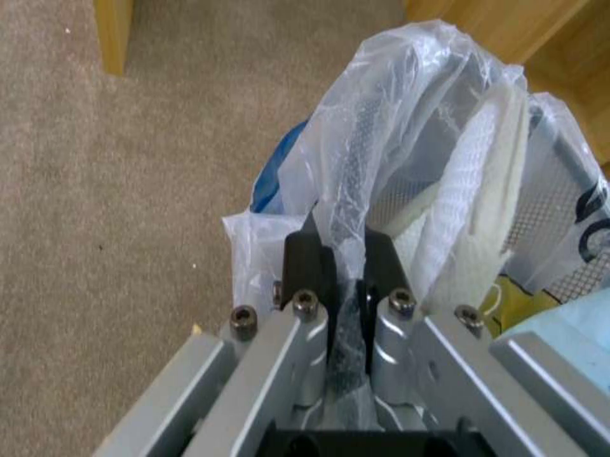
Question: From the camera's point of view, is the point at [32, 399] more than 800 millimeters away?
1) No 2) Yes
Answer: 1

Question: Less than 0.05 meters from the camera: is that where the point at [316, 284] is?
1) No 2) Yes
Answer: 1

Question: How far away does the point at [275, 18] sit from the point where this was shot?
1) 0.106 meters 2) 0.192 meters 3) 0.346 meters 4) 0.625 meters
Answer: 4

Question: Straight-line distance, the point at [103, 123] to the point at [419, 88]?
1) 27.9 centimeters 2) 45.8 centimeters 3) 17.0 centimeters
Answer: 2

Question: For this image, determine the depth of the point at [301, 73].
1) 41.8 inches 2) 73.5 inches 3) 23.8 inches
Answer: 3

